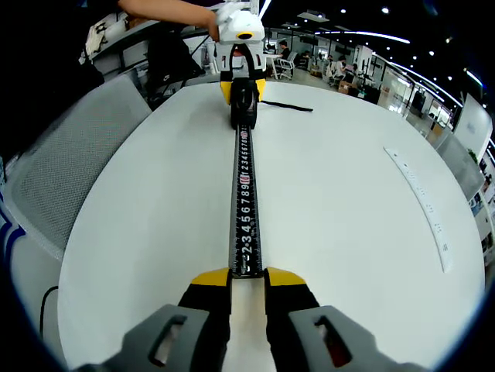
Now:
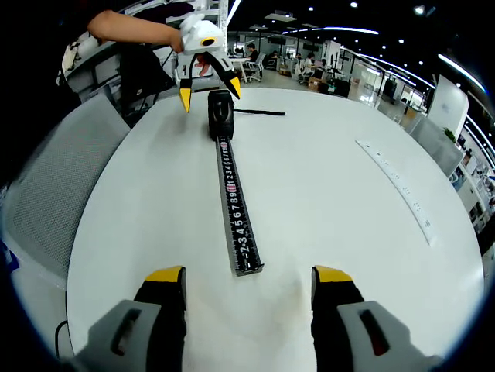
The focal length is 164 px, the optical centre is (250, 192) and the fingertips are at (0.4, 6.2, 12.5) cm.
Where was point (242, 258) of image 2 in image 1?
[242, 259]
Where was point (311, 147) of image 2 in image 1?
[336, 148]
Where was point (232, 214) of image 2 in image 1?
[240, 208]
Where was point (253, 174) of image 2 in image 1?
[271, 167]
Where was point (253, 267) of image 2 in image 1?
[252, 272]
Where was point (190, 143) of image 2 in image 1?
[211, 131]
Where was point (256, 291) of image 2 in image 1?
[252, 297]
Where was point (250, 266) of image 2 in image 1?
[250, 270]
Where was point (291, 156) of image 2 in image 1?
[314, 155]
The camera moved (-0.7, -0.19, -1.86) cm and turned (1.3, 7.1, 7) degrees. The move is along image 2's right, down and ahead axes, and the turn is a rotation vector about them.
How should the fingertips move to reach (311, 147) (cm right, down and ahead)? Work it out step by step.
Match in image 1: (336, 148)
Lens distortion: too large to triangulate
Depth by eye ≈ 29.3 cm
Right of the camera ≈ 11.6 cm
Down from the camera ≈ -8.5 cm
Offset = (right, down, depth) − fingertips = (11.6, -8.5, 29.3) − (0.4, 6.2, 12.5) = (11.2, -14.7, 16.8) cm
Is that point where the fingertips would close? no
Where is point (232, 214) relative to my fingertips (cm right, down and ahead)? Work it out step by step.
Match in image 1: (240, 208)
Lens distortion: small
Without the rotation = (240, 208) rotated by (-1.3, -7.1, -7) degrees = (222, 214)
Shift in x = 222 − 232 = -10 px
Pixels from centre = 222 − 250 = -28 px
Depth = (focal length × move right − pixels from centre × move ahead) / shift = (164 × (-0.7) − (-28) × (-1.86)) / (-10) = (-114.8 − 52.08) / (-10) = -166.88 / (-10) = 16.7 cm
Right of the camera = (x − centre x) × depth / focal length = (232 − 250) × 16.7 / 164 = -1.8 cm
Down from the camera = (y − centre y) × depth / focal length = (214 − 192) × 16.7 / 164 = 2.2 cm
Offset = (right, down, depth) − fingertips = (-1.8, 2.2, 16.7) − (0.4, 6.2, 12.5) = (-2.2, -4.0, 4.2) cm
Is that point where the fingertips would close? no
